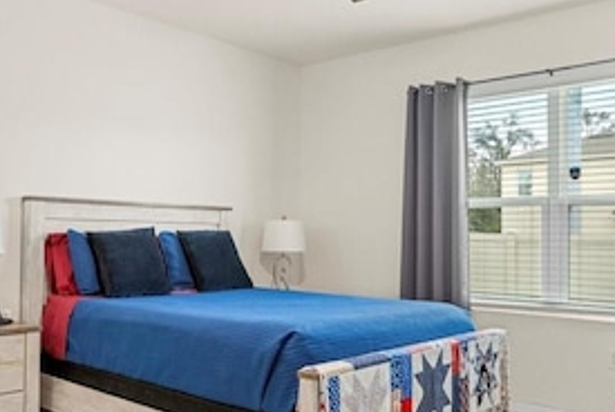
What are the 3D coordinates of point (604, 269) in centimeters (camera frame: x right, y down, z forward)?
(175, 39, 414)

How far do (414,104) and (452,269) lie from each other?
118 centimetres

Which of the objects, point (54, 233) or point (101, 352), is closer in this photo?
point (101, 352)

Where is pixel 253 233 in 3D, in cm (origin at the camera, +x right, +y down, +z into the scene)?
(-44, 22, 523)

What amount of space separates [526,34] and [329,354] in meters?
2.84

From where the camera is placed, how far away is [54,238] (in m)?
3.72

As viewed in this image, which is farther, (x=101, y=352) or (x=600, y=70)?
(x=600, y=70)

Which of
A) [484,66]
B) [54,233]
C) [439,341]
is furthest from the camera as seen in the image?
[484,66]

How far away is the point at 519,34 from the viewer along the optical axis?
441cm

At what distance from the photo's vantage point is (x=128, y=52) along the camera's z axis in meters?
4.28

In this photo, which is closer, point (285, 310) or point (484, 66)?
point (285, 310)

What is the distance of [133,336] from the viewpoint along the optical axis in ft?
9.82

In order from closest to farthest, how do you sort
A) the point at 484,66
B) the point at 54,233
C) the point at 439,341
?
the point at 439,341 → the point at 54,233 → the point at 484,66

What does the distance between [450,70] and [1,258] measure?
3154 millimetres

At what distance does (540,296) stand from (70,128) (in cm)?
313

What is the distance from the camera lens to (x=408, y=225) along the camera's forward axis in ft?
15.4

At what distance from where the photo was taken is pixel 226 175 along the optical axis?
500cm

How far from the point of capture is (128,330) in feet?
9.95

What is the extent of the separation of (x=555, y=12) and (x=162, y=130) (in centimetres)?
261

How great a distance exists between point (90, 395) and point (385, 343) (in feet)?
4.94

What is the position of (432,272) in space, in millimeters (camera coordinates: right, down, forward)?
(816, 444, 4518)

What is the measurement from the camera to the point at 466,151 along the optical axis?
4.58 meters

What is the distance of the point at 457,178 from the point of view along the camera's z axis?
4.53 metres
